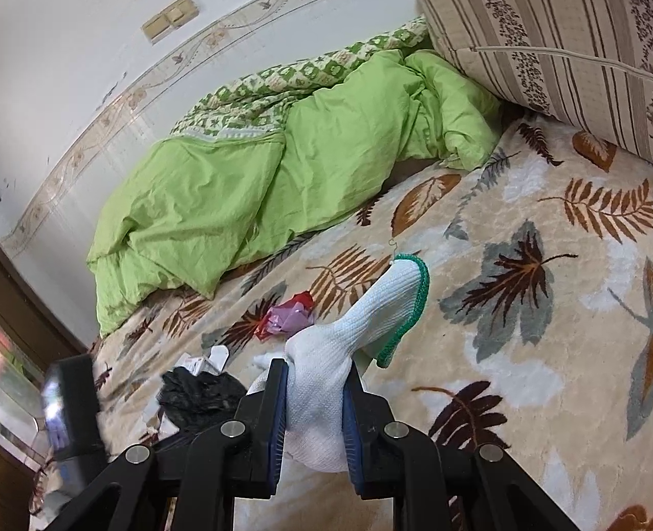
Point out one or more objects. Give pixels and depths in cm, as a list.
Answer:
- white glove [335, 367]: 10.8 cm

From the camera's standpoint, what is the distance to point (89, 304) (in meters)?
0.991

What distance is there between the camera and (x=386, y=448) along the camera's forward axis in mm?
72

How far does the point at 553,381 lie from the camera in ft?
0.557

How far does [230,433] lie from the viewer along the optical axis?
72 millimetres

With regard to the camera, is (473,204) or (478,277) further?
(473,204)

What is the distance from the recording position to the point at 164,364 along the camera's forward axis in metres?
0.454

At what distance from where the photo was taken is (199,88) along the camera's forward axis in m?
0.749

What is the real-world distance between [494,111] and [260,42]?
64.3 centimetres

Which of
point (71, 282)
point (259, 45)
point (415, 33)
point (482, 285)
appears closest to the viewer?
point (482, 285)

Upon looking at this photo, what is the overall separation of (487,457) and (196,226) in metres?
0.578

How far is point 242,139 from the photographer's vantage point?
58.1cm

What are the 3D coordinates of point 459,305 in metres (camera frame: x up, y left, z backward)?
(-0.037, -0.127, -0.280)

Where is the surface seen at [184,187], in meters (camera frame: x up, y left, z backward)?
(0.160, 0.278, -0.568)

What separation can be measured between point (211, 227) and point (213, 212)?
3.1 cm

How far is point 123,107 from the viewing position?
72.3cm

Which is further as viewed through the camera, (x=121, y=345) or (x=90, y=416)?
(x=121, y=345)

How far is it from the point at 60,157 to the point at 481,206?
3.915ft
